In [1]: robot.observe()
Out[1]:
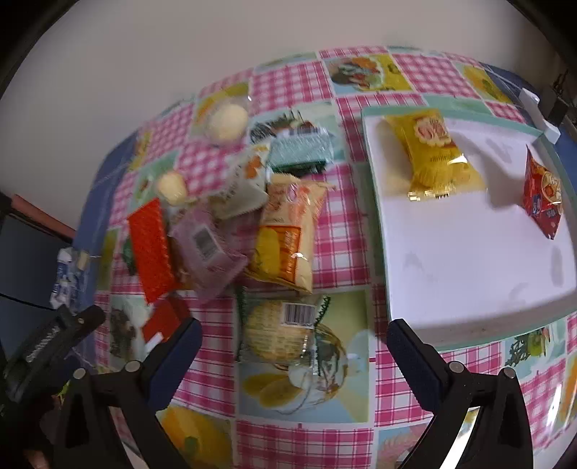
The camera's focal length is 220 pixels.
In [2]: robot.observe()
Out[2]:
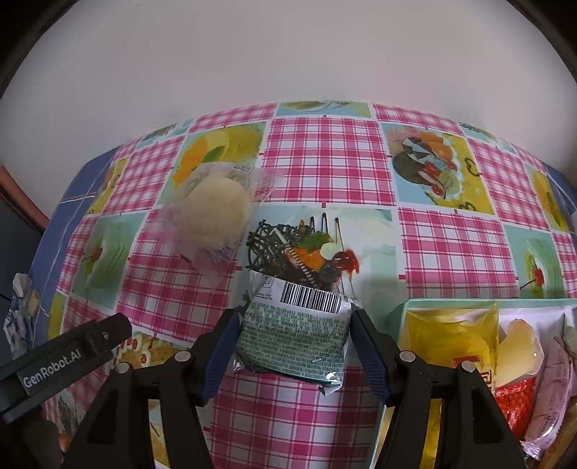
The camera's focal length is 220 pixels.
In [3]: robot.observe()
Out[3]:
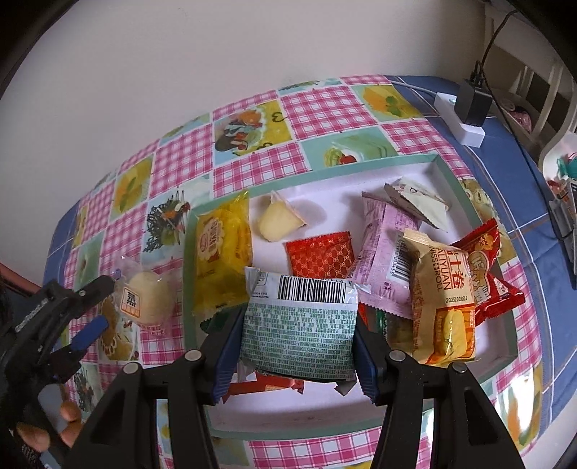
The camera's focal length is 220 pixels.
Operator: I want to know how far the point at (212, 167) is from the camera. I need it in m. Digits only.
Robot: 0.287
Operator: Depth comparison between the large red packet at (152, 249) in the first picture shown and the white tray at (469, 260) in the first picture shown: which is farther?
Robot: large red packet
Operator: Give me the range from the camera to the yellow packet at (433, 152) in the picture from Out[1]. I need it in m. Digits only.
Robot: 0.134
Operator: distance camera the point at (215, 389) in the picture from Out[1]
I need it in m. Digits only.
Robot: 0.178
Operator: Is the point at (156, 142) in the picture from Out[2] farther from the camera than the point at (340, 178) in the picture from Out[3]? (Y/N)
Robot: Y
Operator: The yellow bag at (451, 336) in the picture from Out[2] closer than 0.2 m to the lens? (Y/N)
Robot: Y
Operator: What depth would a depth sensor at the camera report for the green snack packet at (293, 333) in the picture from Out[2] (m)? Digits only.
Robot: 0.100
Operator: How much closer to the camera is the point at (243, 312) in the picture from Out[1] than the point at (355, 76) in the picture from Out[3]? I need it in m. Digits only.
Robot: 0.133
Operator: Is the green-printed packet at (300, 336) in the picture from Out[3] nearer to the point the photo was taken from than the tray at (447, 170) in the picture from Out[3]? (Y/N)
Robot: Y
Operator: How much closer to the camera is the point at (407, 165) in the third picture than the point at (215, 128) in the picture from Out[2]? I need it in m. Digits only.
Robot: 0.033
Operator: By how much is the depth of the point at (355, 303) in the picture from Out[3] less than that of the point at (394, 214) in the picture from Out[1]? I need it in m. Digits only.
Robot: 0.080
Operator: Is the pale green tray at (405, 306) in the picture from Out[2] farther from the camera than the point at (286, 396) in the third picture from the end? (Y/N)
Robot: N
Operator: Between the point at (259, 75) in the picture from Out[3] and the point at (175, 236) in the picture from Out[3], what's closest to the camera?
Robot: point at (175, 236) in the picture from Out[3]
